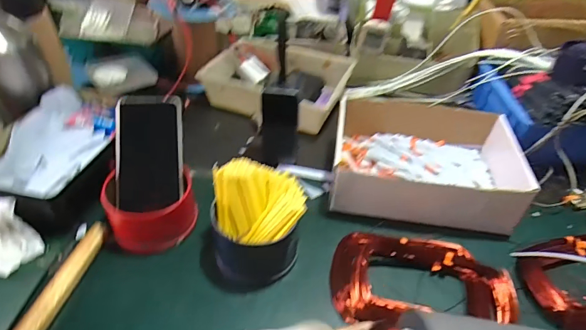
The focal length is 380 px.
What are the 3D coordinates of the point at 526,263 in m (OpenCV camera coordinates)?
(0.275, 0.116, 0.452)

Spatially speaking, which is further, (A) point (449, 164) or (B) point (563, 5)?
(B) point (563, 5)

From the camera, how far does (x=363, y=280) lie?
16.15 inches

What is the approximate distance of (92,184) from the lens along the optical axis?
472 mm

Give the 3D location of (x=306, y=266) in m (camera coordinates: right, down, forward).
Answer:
(0.017, 0.122, 0.459)

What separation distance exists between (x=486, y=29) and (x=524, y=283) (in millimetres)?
502

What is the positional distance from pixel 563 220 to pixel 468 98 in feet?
0.995

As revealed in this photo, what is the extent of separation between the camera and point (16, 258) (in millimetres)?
438

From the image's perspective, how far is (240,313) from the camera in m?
0.411

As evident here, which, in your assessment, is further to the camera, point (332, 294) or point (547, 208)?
point (547, 208)

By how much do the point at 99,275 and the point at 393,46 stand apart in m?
0.643

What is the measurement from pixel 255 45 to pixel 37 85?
1.258 ft

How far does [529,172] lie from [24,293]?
605 millimetres

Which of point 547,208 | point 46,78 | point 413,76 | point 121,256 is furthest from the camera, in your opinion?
point 413,76

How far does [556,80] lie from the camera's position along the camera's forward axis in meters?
0.577

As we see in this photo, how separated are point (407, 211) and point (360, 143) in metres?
0.161

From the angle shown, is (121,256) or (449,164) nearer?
(121,256)

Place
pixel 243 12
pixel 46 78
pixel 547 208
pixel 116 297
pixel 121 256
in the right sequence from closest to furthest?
1. pixel 116 297
2. pixel 121 256
3. pixel 547 208
4. pixel 46 78
5. pixel 243 12

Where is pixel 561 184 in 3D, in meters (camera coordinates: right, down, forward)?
(0.400, 0.029, 0.575)

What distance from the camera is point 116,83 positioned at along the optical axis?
2.183 feet

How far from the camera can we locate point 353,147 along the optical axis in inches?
23.89

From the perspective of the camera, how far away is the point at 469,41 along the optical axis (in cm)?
75.7

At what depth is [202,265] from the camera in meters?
0.453
